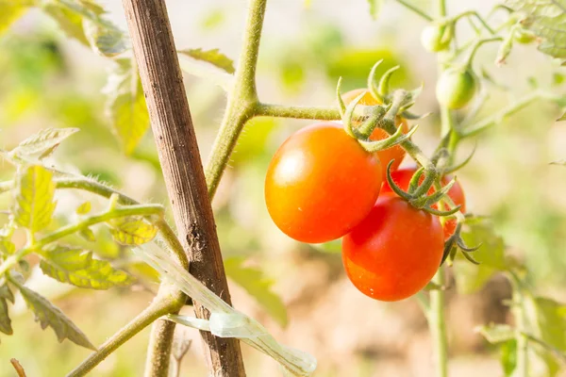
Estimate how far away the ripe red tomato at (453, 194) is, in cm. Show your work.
Opposite edges: (384, 182), (454, 232)
Real size ≈ 2.3 cm
Apparent size = √((454 − 384)² + (232 − 182)²) = 86 px
Focal length ≈ 1260 px
Depth = focal length × real size / apparent size = 1260 × 2.3 / 86 = 33.7 cm
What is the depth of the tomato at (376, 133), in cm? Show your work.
Opposite edges: (354, 89), (396, 170)
Real size ≈ 2.4 cm
Apparent size = √((396 − 354)² + (170 − 89)²) = 91 px
Depth = focal length × real size / apparent size = 1260 × 2.4 / 91 = 33.2 cm
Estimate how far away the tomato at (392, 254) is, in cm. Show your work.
Opposite edges: (392, 194), (392, 301)
Real size ≈ 2.7 cm
Apparent size = 301 − 194 = 107 px
Depth = focal length × real size / apparent size = 1260 × 2.7 / 107 = 31.8 cm
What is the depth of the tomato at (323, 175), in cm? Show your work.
Opposite edges: (323, 122), (323, 242)
Real size ≈ 3.0 cm
Apparent size = 242 − 122 = 120 px
Depth = focal length × real size / apparent size = 1260 × 3.0 / 120 = 31.5 cm
